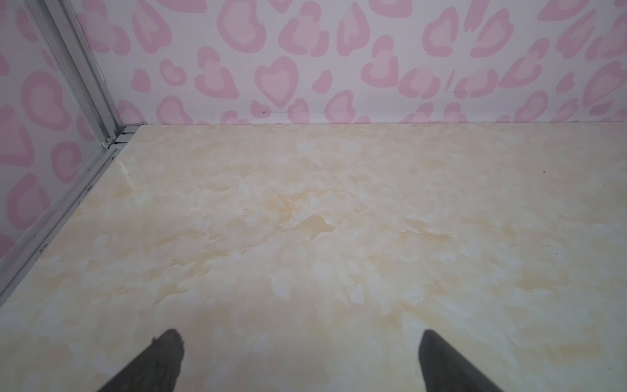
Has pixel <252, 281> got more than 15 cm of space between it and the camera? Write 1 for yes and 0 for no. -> 1
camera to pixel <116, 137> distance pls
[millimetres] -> About 404 mm
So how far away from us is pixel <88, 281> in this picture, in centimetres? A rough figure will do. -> About 20 cm
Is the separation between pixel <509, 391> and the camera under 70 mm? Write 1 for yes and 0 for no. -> 0
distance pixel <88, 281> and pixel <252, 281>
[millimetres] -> About 143 mm
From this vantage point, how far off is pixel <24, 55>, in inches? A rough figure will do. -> About 11 in
